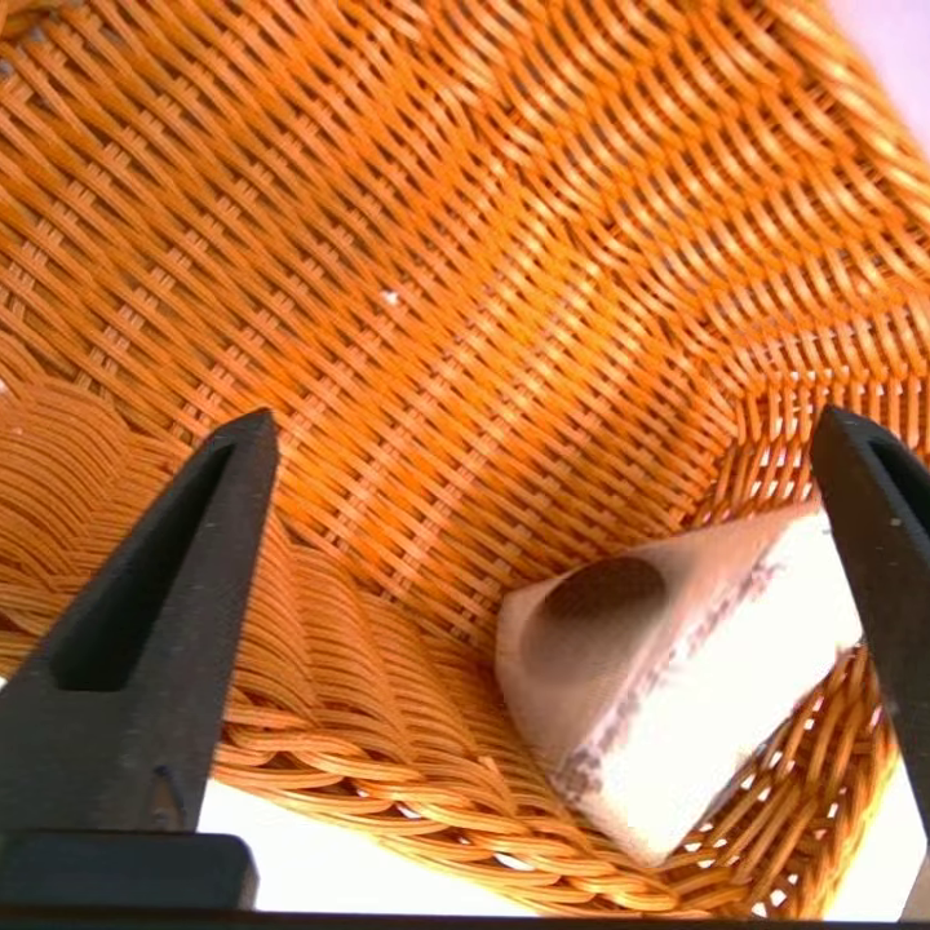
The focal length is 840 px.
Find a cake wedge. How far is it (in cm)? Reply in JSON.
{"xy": [671, 671], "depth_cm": 18.0}
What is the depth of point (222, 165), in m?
0.196
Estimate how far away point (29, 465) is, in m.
0.144
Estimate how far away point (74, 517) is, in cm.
14.3
